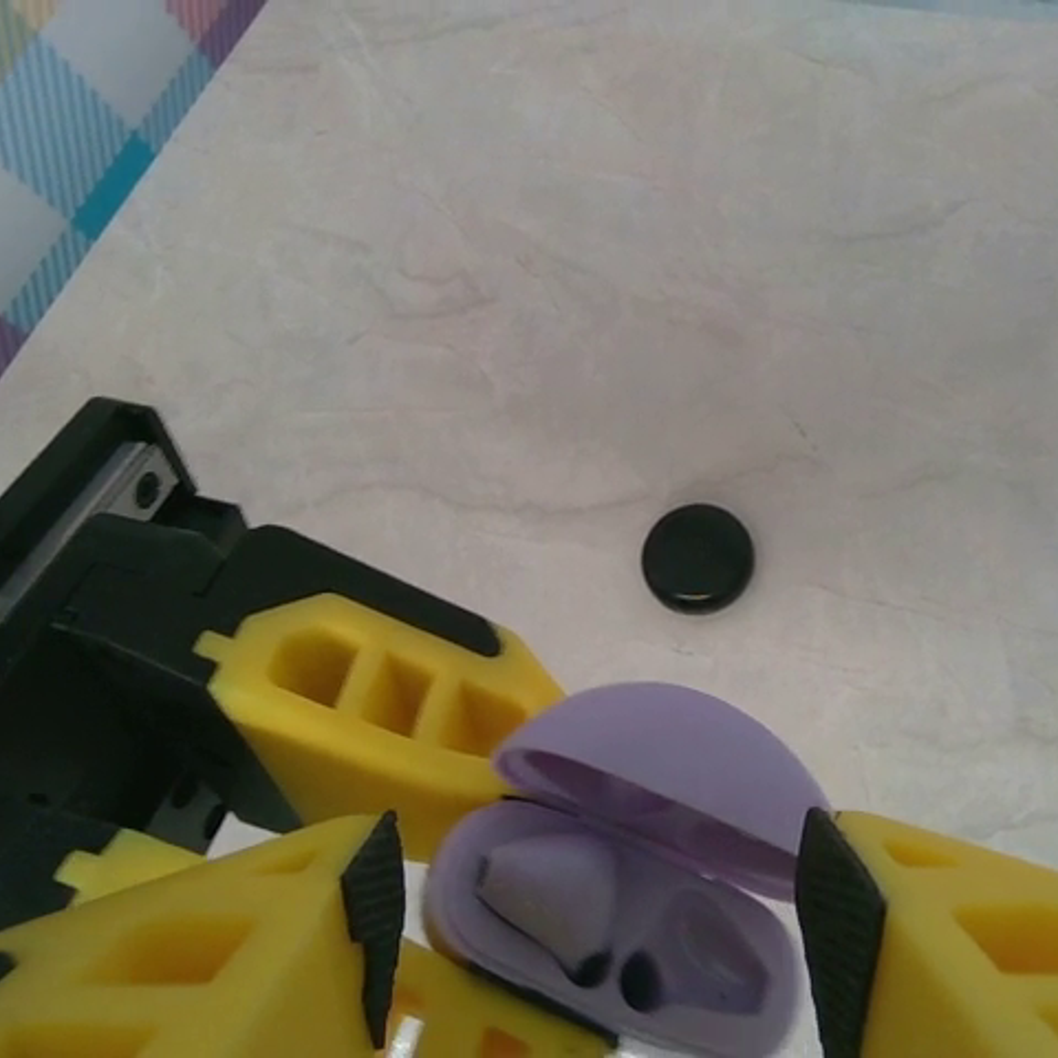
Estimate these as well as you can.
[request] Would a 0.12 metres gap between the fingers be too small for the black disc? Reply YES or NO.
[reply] NO
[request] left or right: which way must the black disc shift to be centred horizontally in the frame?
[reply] left
